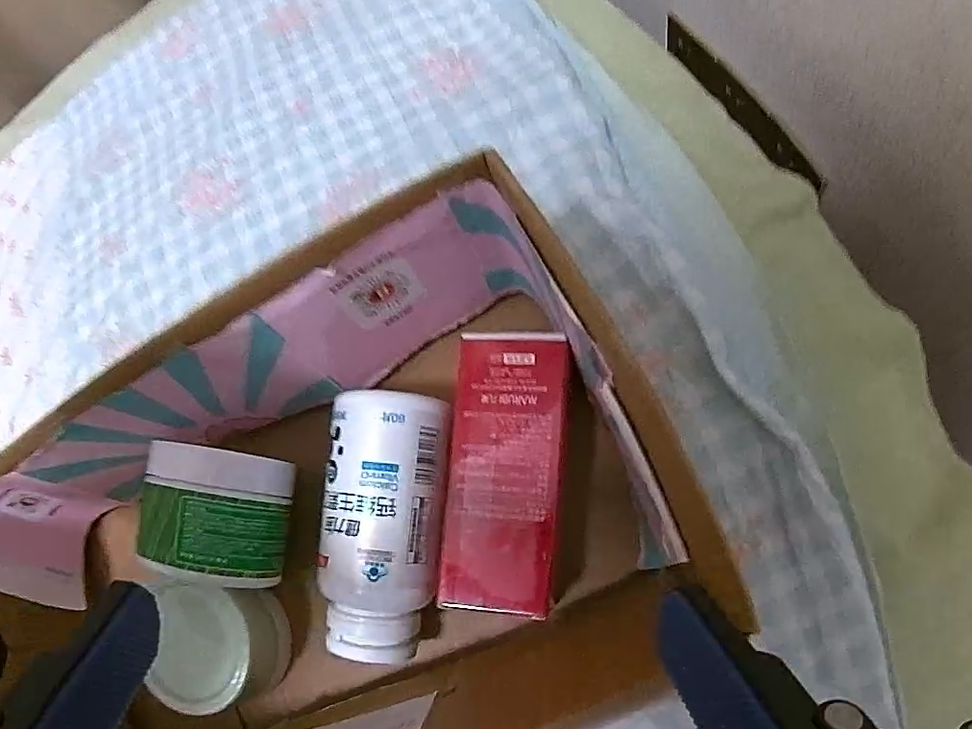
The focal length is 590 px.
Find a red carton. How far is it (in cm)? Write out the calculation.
Position in the image: (512, 379)
Endpoints: (493, 611), (515, 333)
Apparent span = √((515 - 493)² + (611 - 333)²) = 279 px
Actual span ≈ 10.4 cm
Distance from the camera = focal length · actual span / apparent span = 590 · 10.4 / 279 = 22.0 cm
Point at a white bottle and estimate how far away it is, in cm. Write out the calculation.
Position in the image: (384, 479)
Endpoints: (368, 662), (392, 391)
Apparent span = √((392 - 368)² + (662 - 391)²) = 272 px
Actual span ≈ 10.8 cm
Distance from the camera = focal length · actual span / apparent span = 590 · 10.8 / 272 = 23.4 cm
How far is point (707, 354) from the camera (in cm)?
22.4
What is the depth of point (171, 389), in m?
0.228
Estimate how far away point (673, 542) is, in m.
0.153
